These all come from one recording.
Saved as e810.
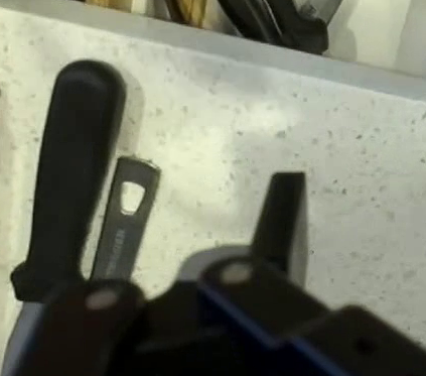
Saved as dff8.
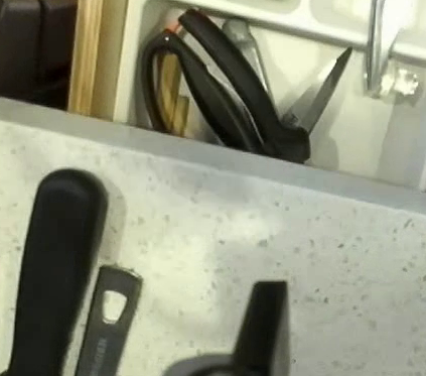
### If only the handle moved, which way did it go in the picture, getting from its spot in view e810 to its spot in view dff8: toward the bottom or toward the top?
Toward the bottom.

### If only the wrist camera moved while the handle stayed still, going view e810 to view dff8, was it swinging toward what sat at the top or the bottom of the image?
The top.

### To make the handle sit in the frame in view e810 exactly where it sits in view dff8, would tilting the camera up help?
Yes.

